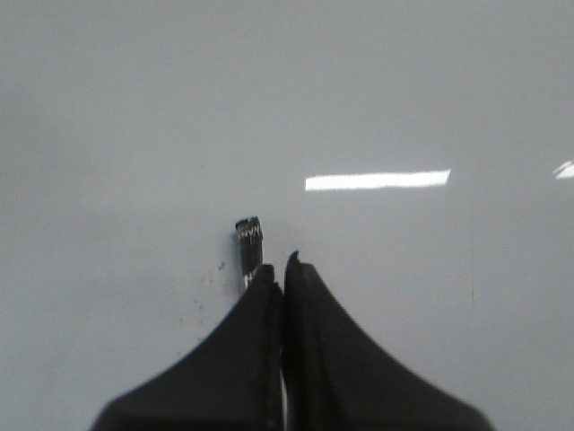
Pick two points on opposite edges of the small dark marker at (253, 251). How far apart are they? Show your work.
Actual size ≈ 1.8 cm
Opposite edges: (239, 254), (262, 250)
Size in the image = √((262 - 239)² + (254 - 250)²) = 23 px
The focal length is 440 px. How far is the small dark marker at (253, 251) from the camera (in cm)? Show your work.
Distance from the camera = focal length × actual size / size in the image = 440 × 1.8 / 23 = 34.4 cm
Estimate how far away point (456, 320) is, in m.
0.39
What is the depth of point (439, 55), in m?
0.39
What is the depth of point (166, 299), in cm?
38.7
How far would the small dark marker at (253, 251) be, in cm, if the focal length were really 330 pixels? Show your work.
Distance from the camera = focal length × actual size / size in the image = 330 × 1.8 / 23 = 25.8 cm
